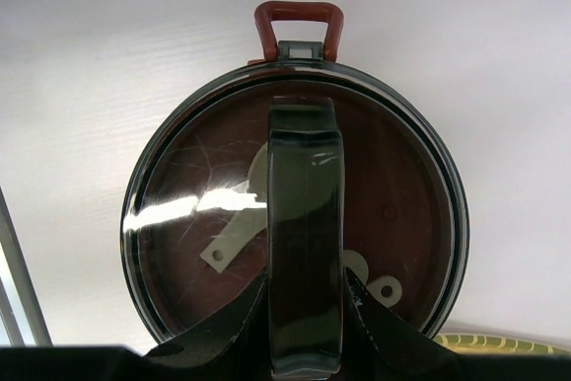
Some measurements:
Operator: How far should you strafe to line up with the arched handle at (268,12)?
Robot: 1.5 cm left
Operator: Along the approach direction, how far is the arched handle at (268,12) past the fingertips?
(A) 18.0 cm (B) 8.7 cm
Robot: (B) 8.7 cm
